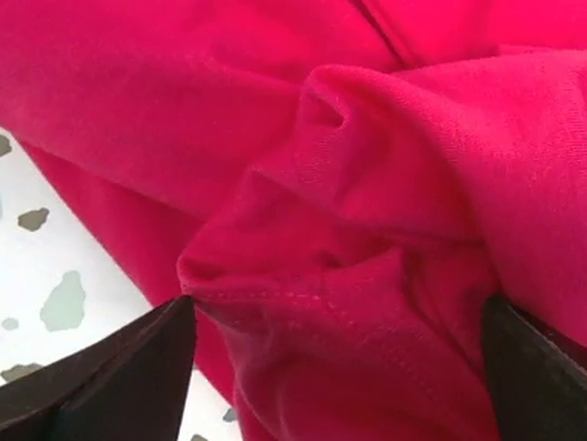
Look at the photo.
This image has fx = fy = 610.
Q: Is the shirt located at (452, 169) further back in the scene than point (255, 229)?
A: No
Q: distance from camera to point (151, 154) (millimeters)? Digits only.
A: 154
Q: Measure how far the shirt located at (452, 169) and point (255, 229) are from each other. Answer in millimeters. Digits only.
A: 53
